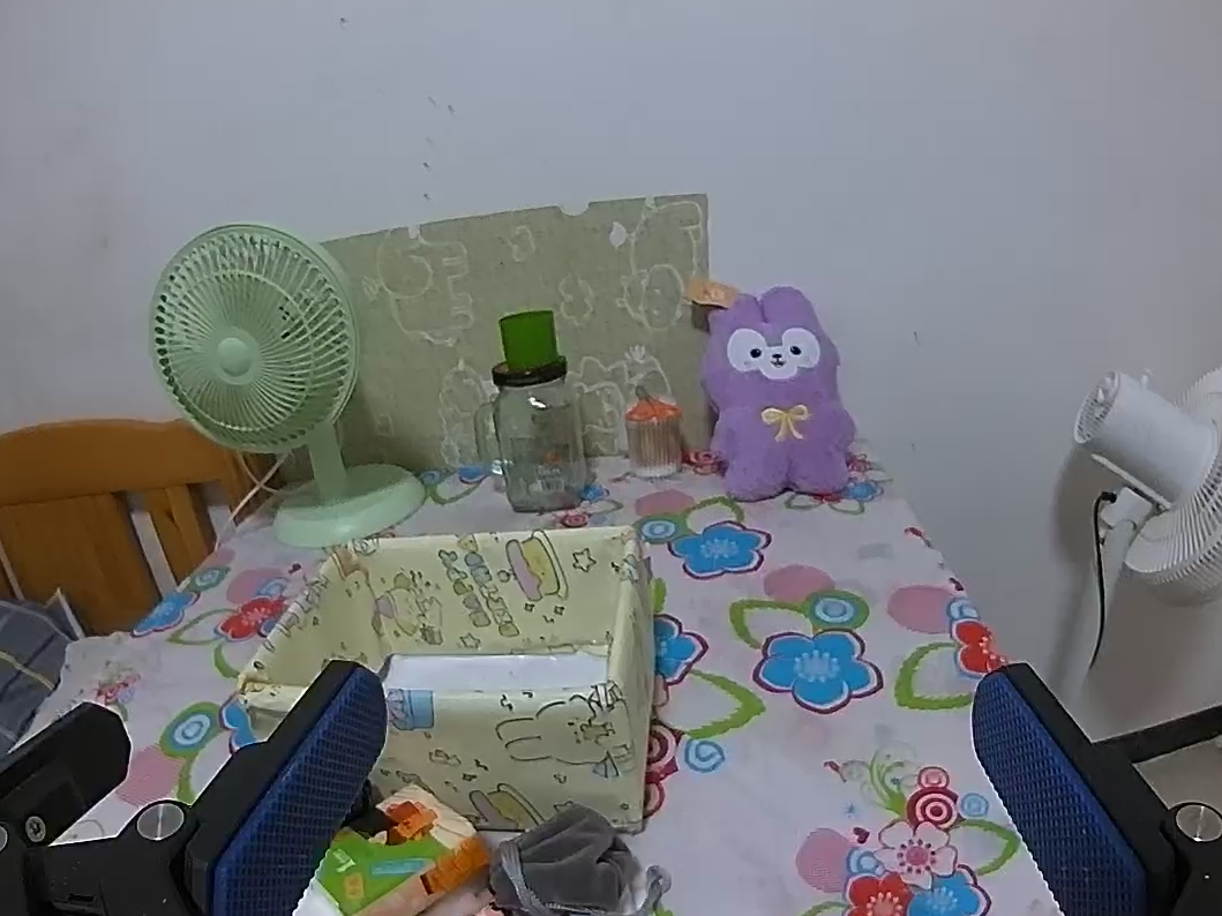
Is the purple plush bunny located at (x=770, y=360) wider than what fits between fingers that open to 0.09 metres?
(A) No
(B) Yes
Answer: (B)
Starting from the fabric storage box located at (x=519, y=657), which way in the image do you go to reach the green fan located at (x=256, y=350): up or down?
(A) down
(B) up
Answer: (B)
Would getting the fabric storage box located at (x=519, y=657) to the purple plush bunny located at (x=770, y=360) involve moving it closer to the camera or farther from the camera?
(A) closer
(B) farther
Answer: (B)
Which side is the white fan located at (x=1212, y=464) on compared to the fabric storage box located at (x=519, y=657) in the image, right or left?
(A) right
(B) left
Answer: (A)
Where the green fan located at (x=256, y=350) is the reference, is the fabric storage box located at (x=519, y=657) right or left of it in the photo?
(A) right
(B) left
Answer: (A)
